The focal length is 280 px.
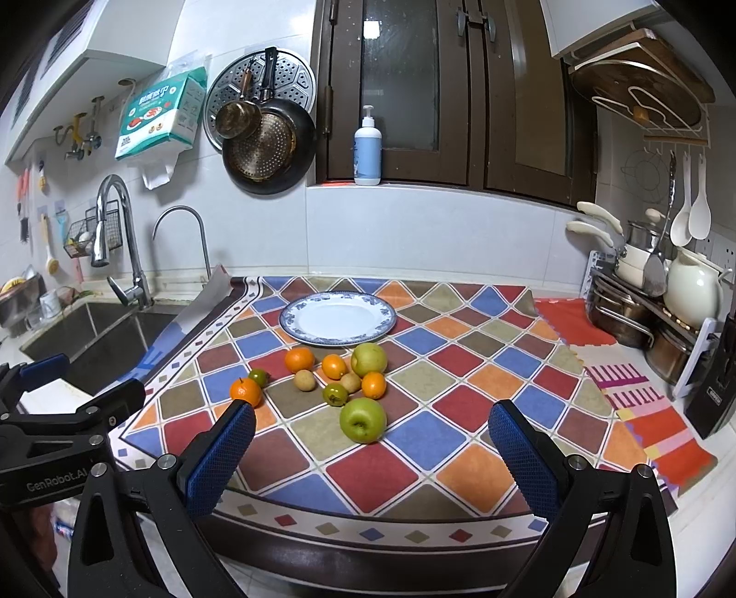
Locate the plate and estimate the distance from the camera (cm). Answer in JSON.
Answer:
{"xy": [295, 329], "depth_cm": 48.1}

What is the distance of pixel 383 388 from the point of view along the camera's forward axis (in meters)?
0.34

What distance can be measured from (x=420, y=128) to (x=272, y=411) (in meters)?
0.66

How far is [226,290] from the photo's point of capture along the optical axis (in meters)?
0.62

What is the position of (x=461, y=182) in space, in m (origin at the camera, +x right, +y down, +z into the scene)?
(0.212, -0.320, 0.600)

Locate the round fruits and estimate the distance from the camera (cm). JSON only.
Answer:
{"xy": [364, 419], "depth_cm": 26.9}

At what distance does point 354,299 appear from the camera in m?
0.60

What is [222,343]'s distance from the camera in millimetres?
452

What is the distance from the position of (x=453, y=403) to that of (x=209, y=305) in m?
0.54

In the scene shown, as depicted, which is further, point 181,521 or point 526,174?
point 526,174

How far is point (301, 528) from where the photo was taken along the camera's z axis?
0.615ft

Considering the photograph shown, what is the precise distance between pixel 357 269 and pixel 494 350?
0.35m

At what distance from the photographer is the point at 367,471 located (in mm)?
252

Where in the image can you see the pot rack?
(707,347)

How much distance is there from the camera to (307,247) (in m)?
0.63

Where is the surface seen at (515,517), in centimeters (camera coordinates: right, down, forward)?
(13.3, 18.6, 18.8)

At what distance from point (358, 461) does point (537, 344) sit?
1.291 feet

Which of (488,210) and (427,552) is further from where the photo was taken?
(488,210)

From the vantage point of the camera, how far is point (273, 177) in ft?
1.71

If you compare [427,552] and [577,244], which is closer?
[427,552]
